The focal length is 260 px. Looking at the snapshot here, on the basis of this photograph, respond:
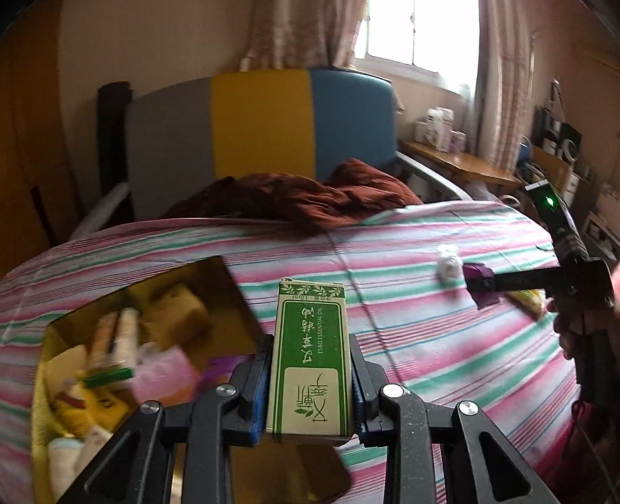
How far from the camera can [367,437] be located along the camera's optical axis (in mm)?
60

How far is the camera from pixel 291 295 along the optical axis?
0.363ft

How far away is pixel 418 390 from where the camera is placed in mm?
207

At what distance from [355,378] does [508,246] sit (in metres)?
0.58

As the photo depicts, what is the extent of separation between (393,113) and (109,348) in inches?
46.38

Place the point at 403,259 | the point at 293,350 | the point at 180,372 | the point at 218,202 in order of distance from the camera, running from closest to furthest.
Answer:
the point at 293,350
the point at 180,372
the point at 403,259
the point at 218,202

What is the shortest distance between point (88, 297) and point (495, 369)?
588 mm

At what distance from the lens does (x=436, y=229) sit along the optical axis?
482mm

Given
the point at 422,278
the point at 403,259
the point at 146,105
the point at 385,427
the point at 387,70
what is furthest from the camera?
the point at 387,70

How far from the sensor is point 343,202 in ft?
1.53

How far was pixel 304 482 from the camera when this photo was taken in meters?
0.14

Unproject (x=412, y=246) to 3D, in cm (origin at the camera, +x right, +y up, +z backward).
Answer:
(17.9, 1.1, -42.5)

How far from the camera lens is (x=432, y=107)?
48.44 inches

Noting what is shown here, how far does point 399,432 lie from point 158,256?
0.43 meters

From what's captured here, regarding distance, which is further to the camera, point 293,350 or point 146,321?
point 146,321

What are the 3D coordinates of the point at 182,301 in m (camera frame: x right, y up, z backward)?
(-0.139, -0.052, -0.251)

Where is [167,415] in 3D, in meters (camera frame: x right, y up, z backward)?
(-0.046, -0.051, -0.060)

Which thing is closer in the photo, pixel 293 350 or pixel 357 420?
pixel 357 420

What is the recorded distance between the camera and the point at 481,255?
421mm

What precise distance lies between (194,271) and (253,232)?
0.545 ft

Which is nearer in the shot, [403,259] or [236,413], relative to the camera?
[236,413]

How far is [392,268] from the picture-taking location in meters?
0.37

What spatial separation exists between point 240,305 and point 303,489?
0.20 meters
